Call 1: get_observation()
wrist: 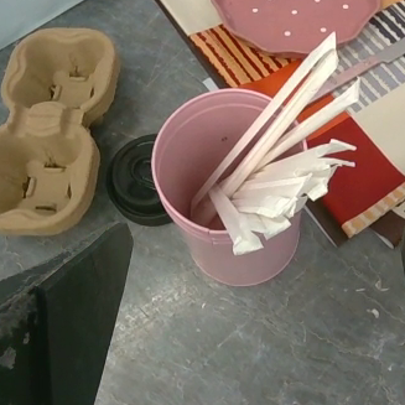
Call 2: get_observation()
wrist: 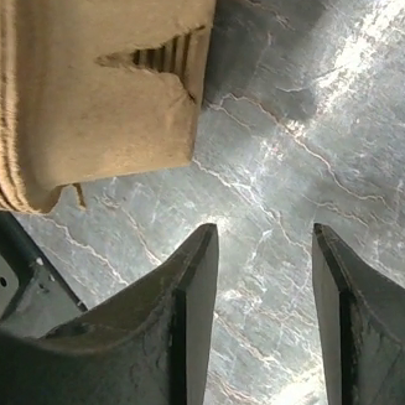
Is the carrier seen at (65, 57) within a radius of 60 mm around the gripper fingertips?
Nope.
